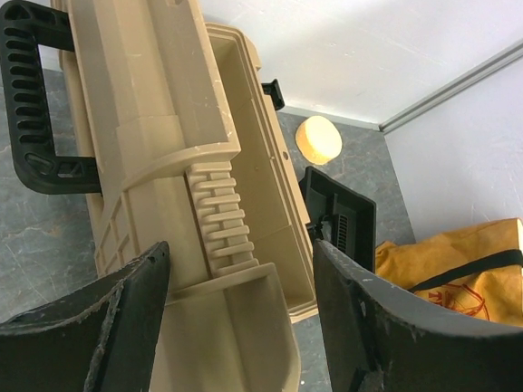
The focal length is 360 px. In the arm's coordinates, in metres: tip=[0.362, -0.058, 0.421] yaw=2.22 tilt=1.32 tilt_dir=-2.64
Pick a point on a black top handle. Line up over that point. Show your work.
Black top handle: pixel (25, 25)
Going straight down, the gripper lands at: (238, 251)
Gap right in the image ~ -0.116 m
Gap up in the image ~ 0.167 m
Image right, in the arm's axes = (cos(yaw), sin(yaw)) = (cos(2.22), sin(2.22)) = (-0.605, 0.797)
Image up, in the arm's axes = (-sin(yaw), cos(yaw)) = (-0.797, -0.605)
Move = gap right * image right + gap up * image up = -0.116 * (-0.605, 0.797) + 0.167 * (-0.797, -0.605) = (-0.063, -0.193) m
Target = tip + move = (0.362, -0.058) + (-0.063, -0.193) = (0.299, -0.251) m
Length of the move = sqrt((-0.063)**2 + (-0.193)**2) = 0.203 m
Already lined up (within 0.02 m)? 0.203 >= 0.02, so no
